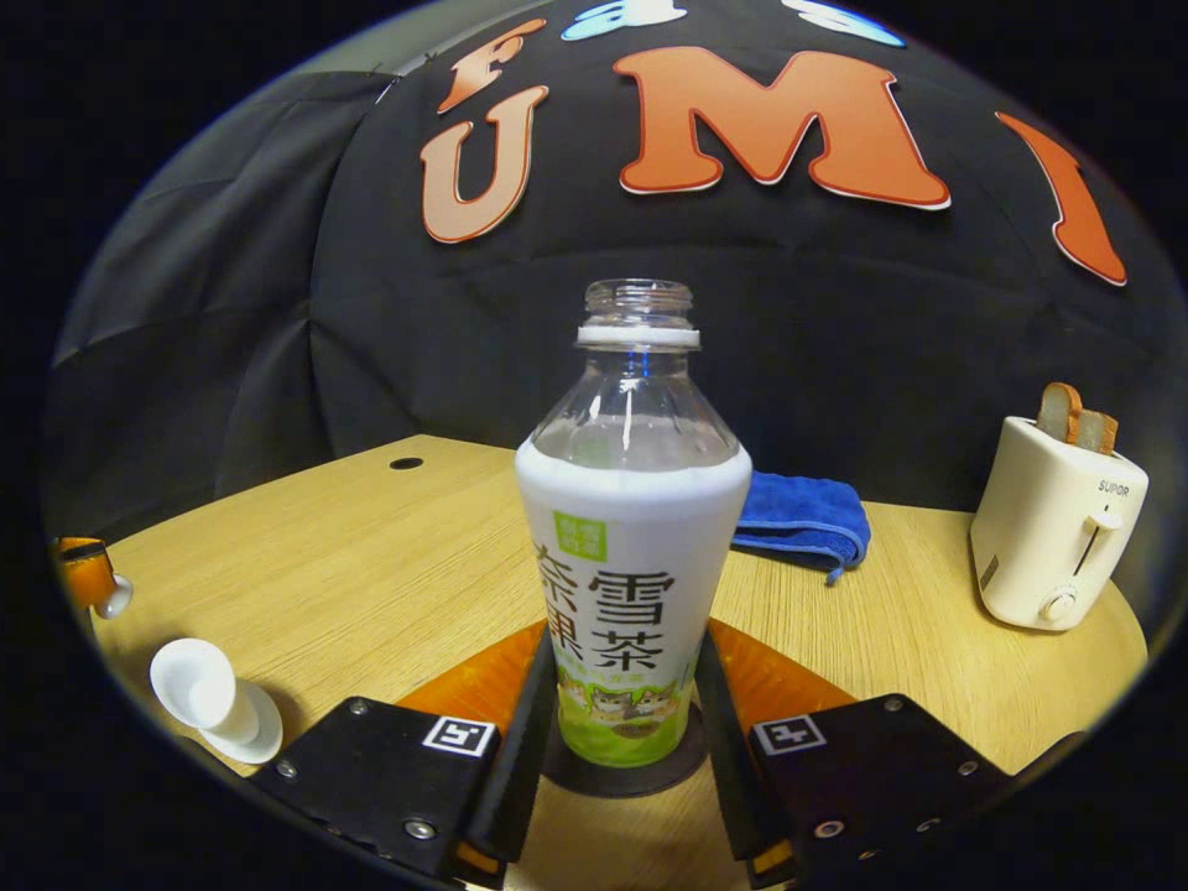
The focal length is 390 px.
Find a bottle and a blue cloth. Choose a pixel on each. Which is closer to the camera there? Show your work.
Bottle: pixel (632, 462), depth ≈ 6.8 cm
Blue cloth: pixel (802, 517), depth ≈ 27.0 cm
Depths: 6.8 < 27.0
Closer to the camera: bottle
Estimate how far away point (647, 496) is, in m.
0.065
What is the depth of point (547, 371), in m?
0.436
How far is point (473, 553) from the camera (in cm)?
27.9
